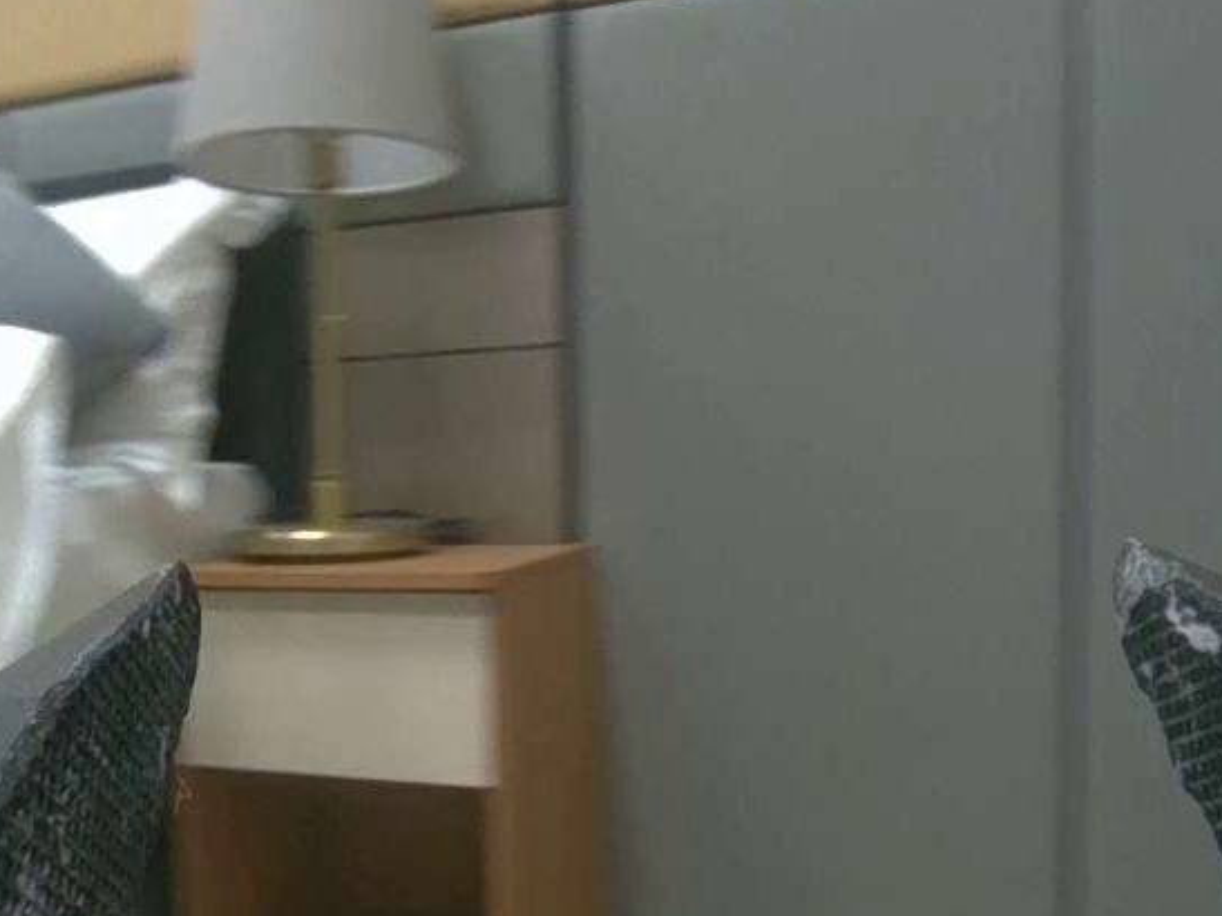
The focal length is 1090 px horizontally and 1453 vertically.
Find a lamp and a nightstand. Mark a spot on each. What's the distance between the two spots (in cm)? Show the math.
Lamp: pixel (313, 90), depth ≈ 102.7 cm
Nightstand: pixel (447, 856), depth ≈ 128.6 cm
Gap in the image plane ≈ 60.6 cm
Depth gap = 128.6 - 102.7 = 25.9 cm
Distance = sqrt(gap in the image plane^2 + depth gap^2) = sqrt(60.6^2 + 25.9^2) = 65.9 cm
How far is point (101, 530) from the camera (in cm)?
100.3
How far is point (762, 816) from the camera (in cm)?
122.7
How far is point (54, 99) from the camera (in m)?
1.418
